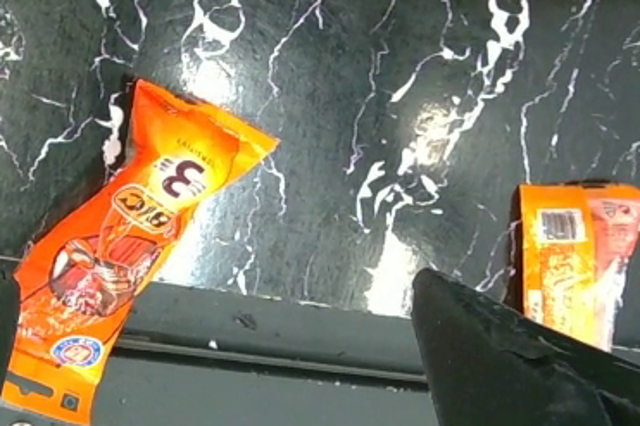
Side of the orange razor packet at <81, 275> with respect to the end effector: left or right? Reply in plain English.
From what I can see, left.
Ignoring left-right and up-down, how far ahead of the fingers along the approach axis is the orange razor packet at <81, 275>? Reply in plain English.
That'd be 9.1 cm.
